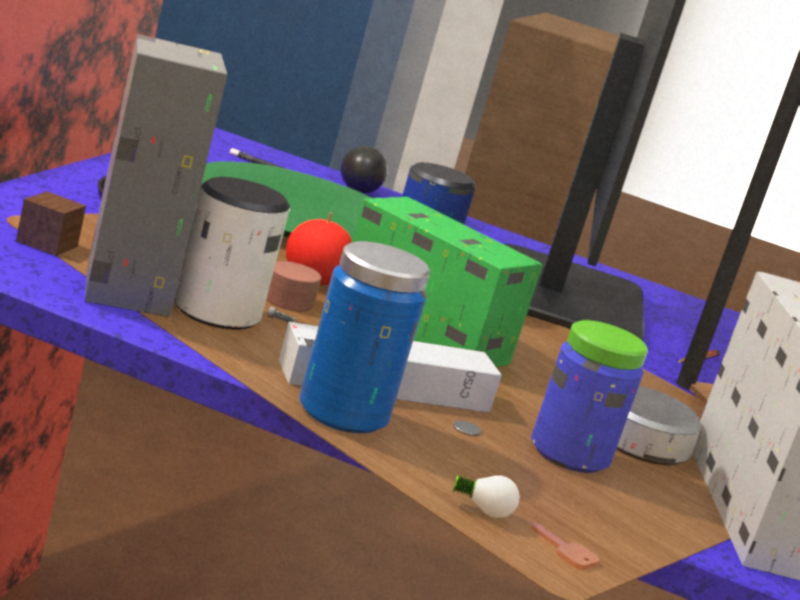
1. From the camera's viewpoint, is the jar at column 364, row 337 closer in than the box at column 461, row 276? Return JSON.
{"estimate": true}
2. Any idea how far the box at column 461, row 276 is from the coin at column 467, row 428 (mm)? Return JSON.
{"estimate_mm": 165}
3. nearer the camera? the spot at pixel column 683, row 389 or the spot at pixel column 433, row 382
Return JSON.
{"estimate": "spot at pixel column 433, row 382"}
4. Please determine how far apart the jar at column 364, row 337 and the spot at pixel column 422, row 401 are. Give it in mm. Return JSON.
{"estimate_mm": 138}
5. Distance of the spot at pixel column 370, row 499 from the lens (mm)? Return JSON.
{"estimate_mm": 2523}
